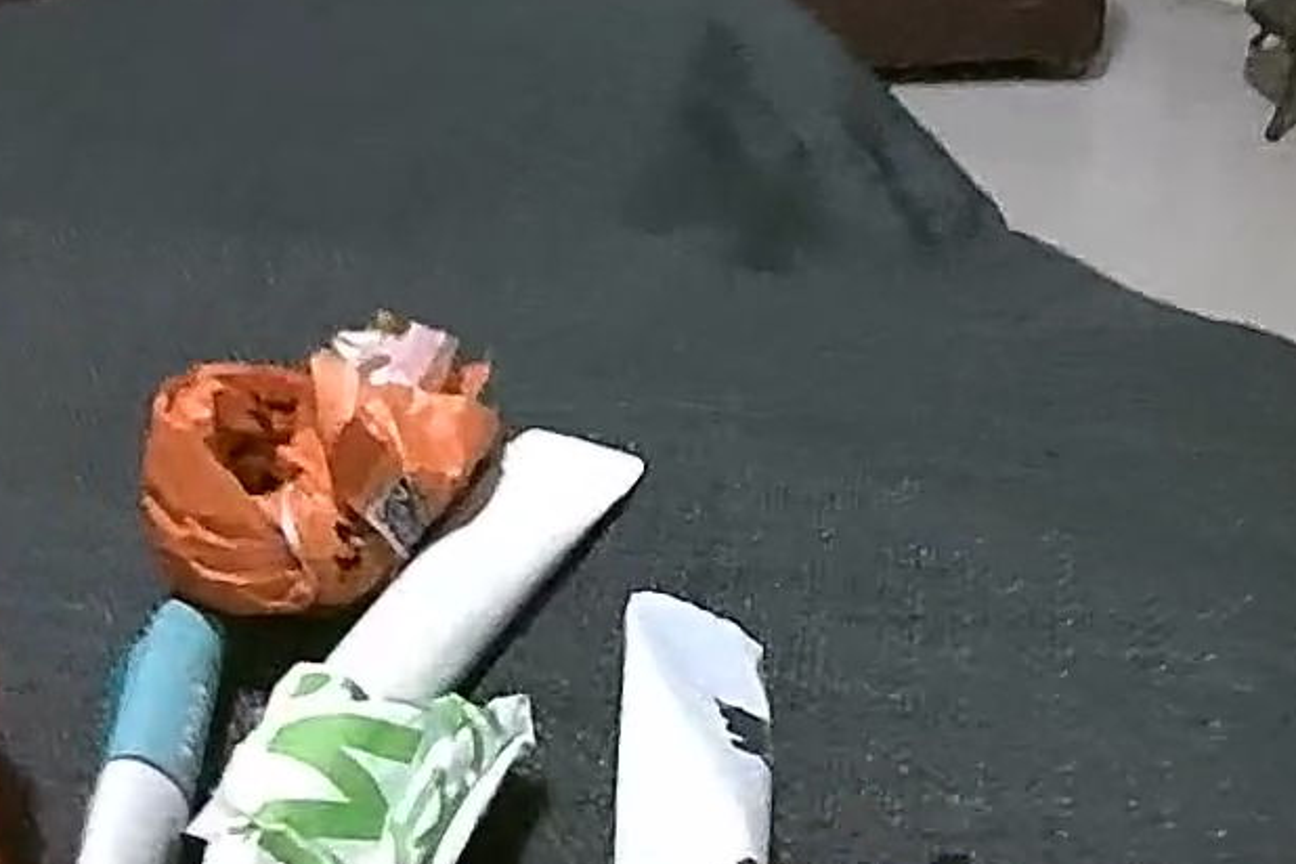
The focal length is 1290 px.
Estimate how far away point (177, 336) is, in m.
0.253
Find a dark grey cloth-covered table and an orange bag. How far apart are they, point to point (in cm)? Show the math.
Dark grey cloth-covered table: at (1095, 529), depth ≈ 20.1 cm
Orange bag: at (298, 487), depth ≈ 18.4 cm
Difference across the image ≈ 12.4 cm
Depth difference = 20.1 - 18.4 = 1.7 cm
Distance = √(difference across the image² + depth difference²) = √(12.4² + 1.7²) = 12.5 cm
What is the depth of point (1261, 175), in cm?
145.6
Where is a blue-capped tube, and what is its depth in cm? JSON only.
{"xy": [141, 844], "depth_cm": 15.2}
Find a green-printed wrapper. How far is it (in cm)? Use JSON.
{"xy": [340, 844], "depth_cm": 14.2}
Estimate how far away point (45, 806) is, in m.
0.174
